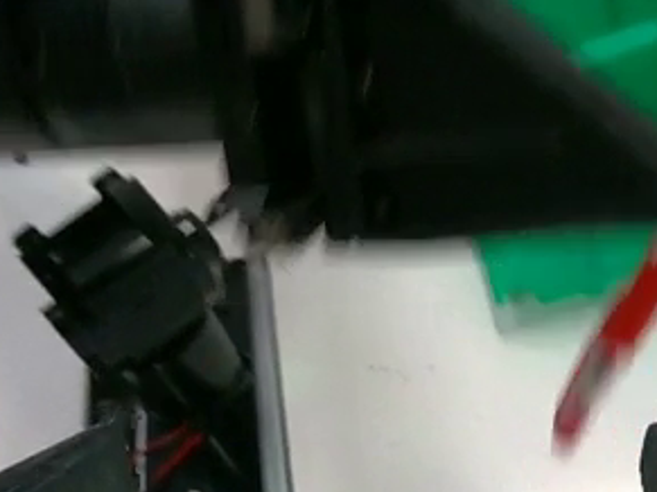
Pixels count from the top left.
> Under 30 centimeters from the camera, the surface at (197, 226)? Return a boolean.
false
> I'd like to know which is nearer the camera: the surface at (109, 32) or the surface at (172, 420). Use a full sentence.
When the surface at (109, 32) and the surface at (172, 420) are compared by distance to the camera, the closer is the surface at (109, 32).
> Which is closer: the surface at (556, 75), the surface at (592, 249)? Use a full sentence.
Looking at the surface at (556, 75) and the surface at (592, 249), what sits nearer the lens is the surface at (556, 75).
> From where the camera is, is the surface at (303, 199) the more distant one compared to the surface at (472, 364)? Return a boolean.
false
